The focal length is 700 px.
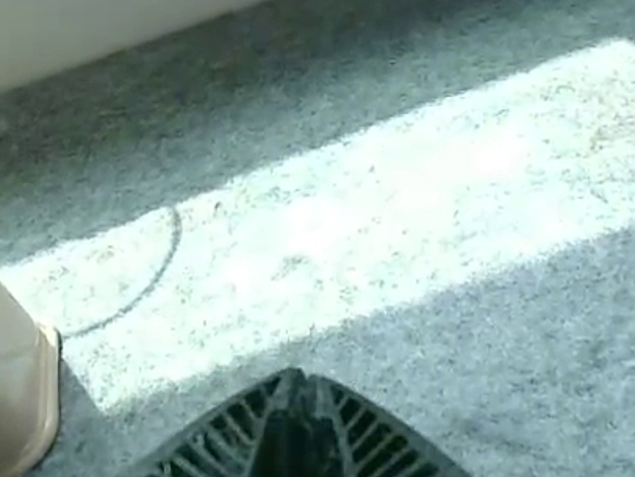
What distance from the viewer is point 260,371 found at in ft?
0.836

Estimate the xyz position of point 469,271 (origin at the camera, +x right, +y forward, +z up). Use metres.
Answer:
(0.058, 0.266, -0.013)

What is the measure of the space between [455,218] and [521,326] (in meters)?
0.059

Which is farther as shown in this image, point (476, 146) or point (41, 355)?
point (476, 146)

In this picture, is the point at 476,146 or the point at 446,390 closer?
the point at 446,390

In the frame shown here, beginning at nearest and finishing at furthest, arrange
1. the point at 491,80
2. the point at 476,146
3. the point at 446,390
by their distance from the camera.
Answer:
the point at 446,390
the point at 476,146
the point at 491,80

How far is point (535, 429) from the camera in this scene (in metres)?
0.218

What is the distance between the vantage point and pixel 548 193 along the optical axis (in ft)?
0.936

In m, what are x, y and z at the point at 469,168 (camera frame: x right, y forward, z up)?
(0.066, 0.304, 0.031)

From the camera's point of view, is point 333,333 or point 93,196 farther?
point 93,196

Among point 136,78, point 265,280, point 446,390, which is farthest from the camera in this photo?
point 136,78

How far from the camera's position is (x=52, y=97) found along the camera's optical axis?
0.415m

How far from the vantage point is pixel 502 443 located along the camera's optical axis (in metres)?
0.217

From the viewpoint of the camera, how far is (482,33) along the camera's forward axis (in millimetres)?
371

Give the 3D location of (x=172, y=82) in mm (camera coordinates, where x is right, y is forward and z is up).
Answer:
(-80, 400, 87)

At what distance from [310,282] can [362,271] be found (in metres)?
0.021

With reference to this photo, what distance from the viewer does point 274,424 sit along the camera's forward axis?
0.368 feet

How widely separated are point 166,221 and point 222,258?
40 mm

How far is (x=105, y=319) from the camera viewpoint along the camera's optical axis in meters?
0.288

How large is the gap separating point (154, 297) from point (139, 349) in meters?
0.025

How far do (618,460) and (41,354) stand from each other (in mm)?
207

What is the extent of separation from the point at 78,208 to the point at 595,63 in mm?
256

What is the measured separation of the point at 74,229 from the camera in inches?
13.02
